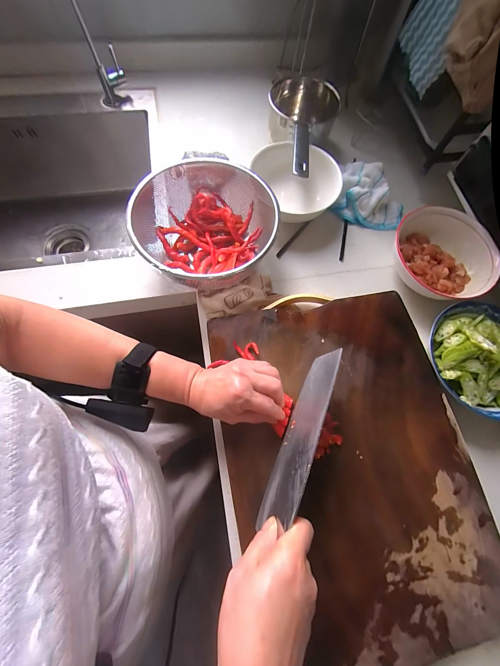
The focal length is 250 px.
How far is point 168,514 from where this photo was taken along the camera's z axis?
13.19 inches

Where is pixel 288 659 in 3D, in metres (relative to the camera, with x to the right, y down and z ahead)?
(0.025, 0.209, 0.159)

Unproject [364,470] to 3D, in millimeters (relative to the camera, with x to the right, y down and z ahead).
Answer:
(147, 175, 317)

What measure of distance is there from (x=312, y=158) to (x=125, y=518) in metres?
0.56

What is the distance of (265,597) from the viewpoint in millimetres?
172

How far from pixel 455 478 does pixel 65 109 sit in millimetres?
922

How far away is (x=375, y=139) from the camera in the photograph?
0.53 m

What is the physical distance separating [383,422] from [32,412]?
0.37 m

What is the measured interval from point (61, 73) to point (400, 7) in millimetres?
664

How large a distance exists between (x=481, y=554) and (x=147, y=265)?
612 mm

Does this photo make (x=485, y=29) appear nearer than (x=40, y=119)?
Yes

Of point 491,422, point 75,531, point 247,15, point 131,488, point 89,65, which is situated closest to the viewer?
point 75,531

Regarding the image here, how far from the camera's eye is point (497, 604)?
0.29 metres

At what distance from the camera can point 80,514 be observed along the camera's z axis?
187 millimetres

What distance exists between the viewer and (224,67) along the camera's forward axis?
599mm

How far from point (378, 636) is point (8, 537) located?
0.38 metres

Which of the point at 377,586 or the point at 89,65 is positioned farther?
the point at 89,65

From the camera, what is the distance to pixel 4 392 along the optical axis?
167 mm

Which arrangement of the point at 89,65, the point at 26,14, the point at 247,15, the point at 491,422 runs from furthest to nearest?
the point at 247,15, the point at 89,65, the point at 26,14, the point at 491,422

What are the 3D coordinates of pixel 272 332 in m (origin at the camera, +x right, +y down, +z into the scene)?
(0.033, -0.001, 0.371)

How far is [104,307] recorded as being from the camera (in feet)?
1.38

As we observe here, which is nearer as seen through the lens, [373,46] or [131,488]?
[131,488]

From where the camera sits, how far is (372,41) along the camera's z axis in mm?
522
